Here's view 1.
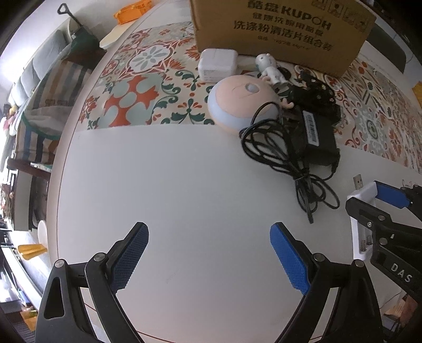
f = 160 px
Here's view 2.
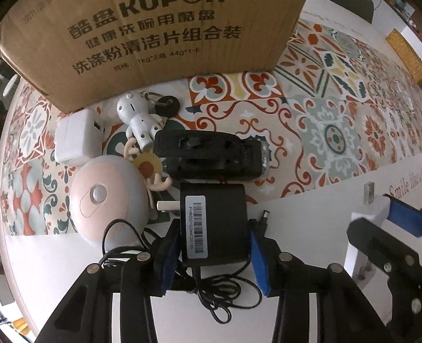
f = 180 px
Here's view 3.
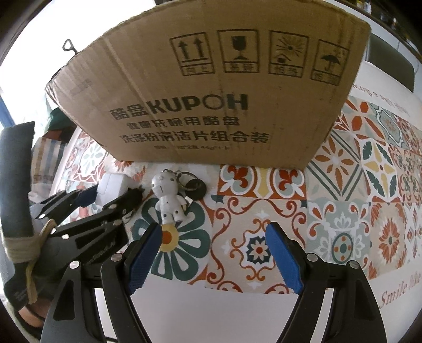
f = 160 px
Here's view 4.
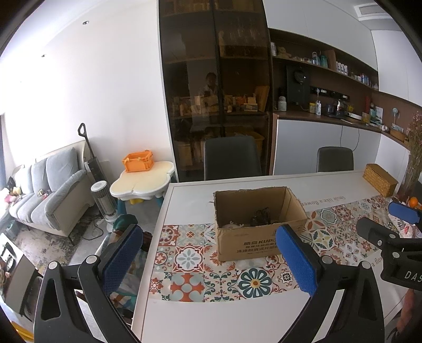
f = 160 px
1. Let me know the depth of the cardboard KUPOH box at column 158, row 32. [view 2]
around 91 mm
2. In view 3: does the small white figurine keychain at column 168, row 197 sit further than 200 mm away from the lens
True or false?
false
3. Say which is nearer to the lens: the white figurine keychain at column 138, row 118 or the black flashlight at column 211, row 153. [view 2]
the black flashlight
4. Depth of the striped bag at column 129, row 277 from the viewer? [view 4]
around 402 mm
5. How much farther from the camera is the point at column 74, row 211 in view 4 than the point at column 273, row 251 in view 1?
1193 mm
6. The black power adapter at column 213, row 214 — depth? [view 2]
around 103 mm
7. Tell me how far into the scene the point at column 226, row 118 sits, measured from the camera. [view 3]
around 100 mm
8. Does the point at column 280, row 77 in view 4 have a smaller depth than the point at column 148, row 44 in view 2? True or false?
false
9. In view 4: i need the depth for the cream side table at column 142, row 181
around 1374 mm
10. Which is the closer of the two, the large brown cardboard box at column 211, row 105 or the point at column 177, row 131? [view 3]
the large brown cardboard box at column 211, row 105
